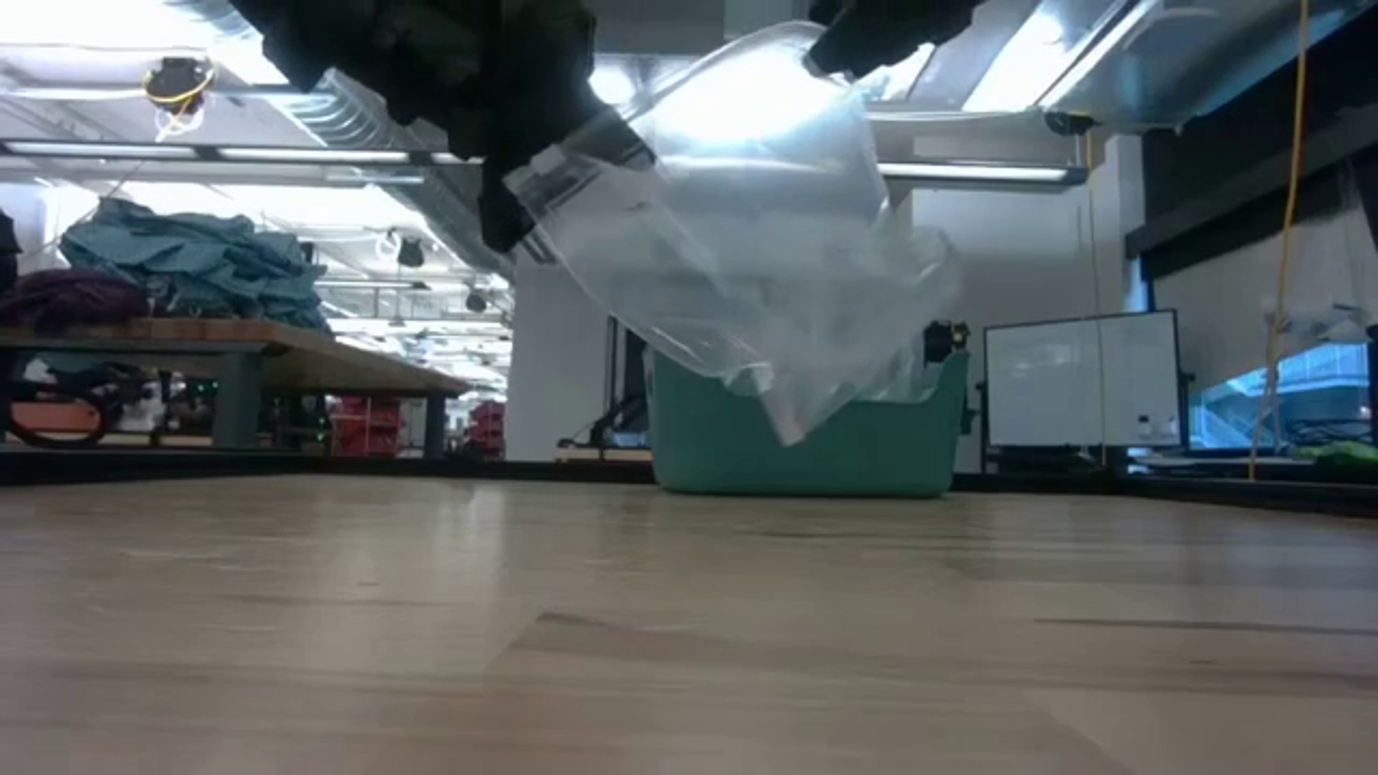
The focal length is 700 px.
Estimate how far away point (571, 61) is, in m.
0.344
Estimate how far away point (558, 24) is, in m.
0.334
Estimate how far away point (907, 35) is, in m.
0.364
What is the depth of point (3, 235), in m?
0.400
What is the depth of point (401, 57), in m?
0.349
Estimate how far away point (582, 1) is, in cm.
38.1
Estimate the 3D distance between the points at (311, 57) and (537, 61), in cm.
14.9
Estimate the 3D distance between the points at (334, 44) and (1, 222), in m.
0.229
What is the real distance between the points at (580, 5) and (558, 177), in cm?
9.7
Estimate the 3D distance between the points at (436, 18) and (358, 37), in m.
0.042
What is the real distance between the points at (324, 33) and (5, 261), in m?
0.236
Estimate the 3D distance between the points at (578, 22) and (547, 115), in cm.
9.7
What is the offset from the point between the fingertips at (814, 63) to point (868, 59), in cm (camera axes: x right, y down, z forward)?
2.9, -0.4, 0.5
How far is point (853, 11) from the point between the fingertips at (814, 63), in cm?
3.0
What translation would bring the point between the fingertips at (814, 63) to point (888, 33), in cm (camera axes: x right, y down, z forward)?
3.7, -1.3, -0.5
